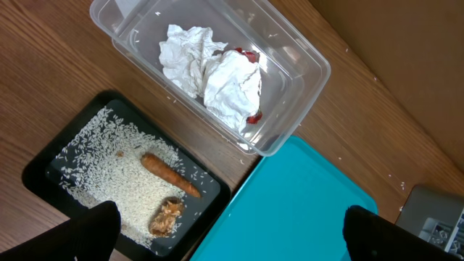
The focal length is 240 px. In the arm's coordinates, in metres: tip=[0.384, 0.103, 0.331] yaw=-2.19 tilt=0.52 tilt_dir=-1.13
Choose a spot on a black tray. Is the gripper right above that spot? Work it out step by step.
Black tray: at (40, 173)
Going straight down, the gripper lands at: (180, 148)
Offset right in the image ≈ -0.213 m
Offset up in the image ≈ -0.037 m
Image right, in the arm's axes = (cos(yaw), sin(yaw)) = (cos(-2.19), sin(-2.19)) = (-0.580, -0.814)
Image up, in the arm's axes = (-sin(yaw), cos(yaw)) = (0.814, -0.580)
Move = offset right × image right + offset up × image up = -0.213 × (-0.580, -0.814) + (-0.037) × (0.814, -0.580) = (0.093, 0.195) m
Target = tip + move = (0.384, 0.103) + (0.093, 0.195) = (0.477, 0.298) m
Distance to move = √(0.093² + 0.195²) = 0.216 m
Lined up (within 0.02 m)? 0.216 ≥ 0.02, so no
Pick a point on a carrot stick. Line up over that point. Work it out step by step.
Carrot stick: at (154, 164)
Going straight down, the gripper lands at: (180, 148)
Offset right in the image ≈ -0.044 m
Offset up in the image ≈ -0.023 m
Image right, in the arm's axes = (cos(yaw), sin(yaw)) = (cos(-2.19), sin(-2.19)) = (-0.580, -0.814)
Image up, in the arm's axes = (-sin(yaw), cos(yaw)) = (0.814, -0.580)
Move = offset right × image right + offset up × image up = -0.044 × (-0.580, -0.814) + (-0.023) × (0.814, -0.580) = (0.007, 0.049) m
Target = tip + move = (0.384, 0.103) + (0.007, 0.049) = (0.391, 0.152) m
Distance to move = √(0.007² + 0.049²) = 0.049 m
Lined up already (within 0.02 m)? 0.049 ≥ 0.02, so no
